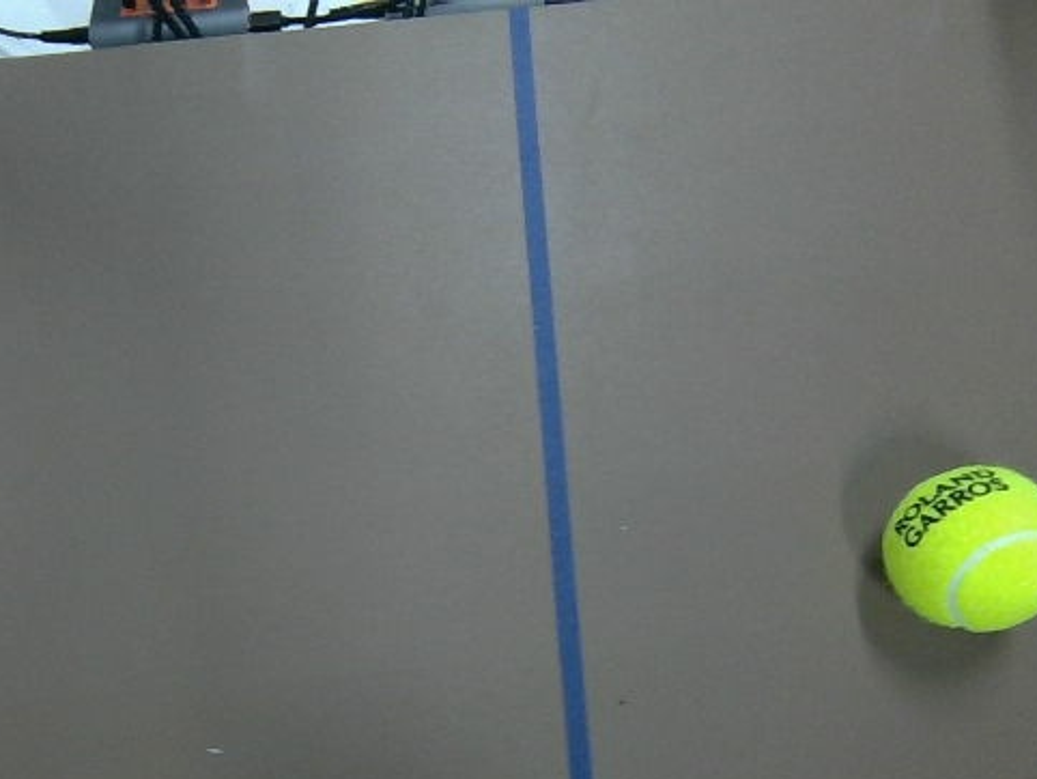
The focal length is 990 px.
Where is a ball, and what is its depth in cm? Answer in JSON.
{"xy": [975, 549], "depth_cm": 38.8}
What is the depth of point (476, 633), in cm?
44.9
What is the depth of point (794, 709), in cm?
43.9
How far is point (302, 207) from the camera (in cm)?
48.3
